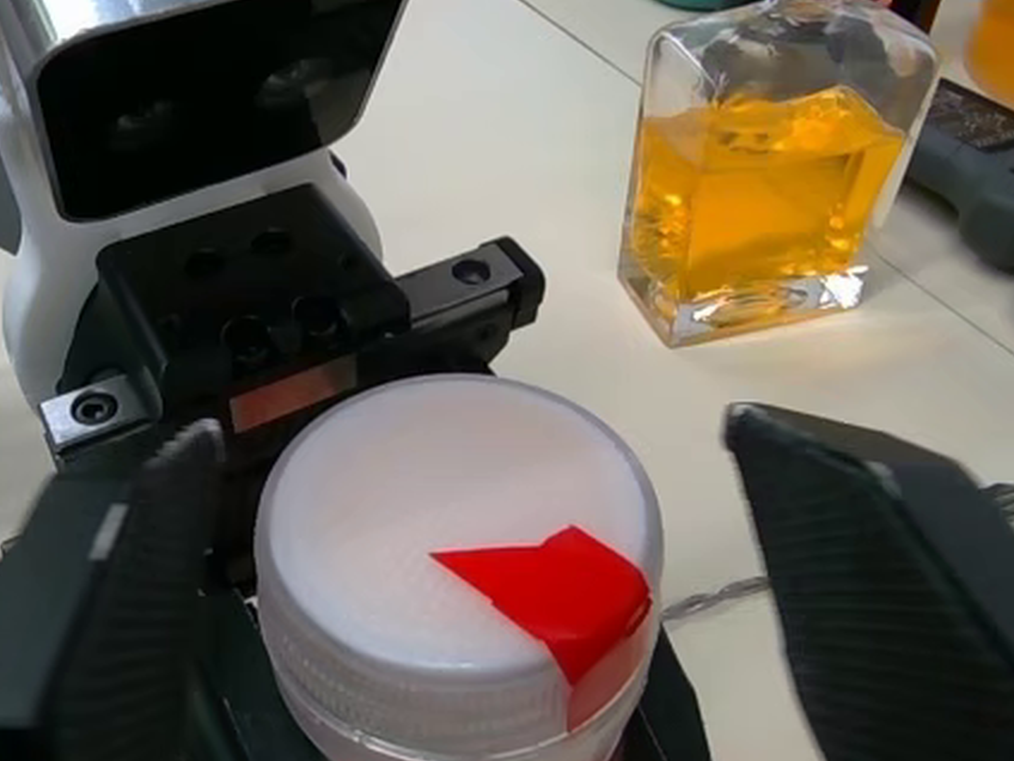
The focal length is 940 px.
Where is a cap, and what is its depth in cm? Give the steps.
Pixel: (455, 551)
Edge pixels: (259, 589), (658, 589)
Apparent span = 658 - 259 = 399 px
True span ≈ 3.4 cm
Depth = focal length · true span / apparent span = 940 · 3.4 / 399 = 8.0 cm
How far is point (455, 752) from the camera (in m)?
0.078
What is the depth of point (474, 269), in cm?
14.3
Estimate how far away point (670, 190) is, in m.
0.352
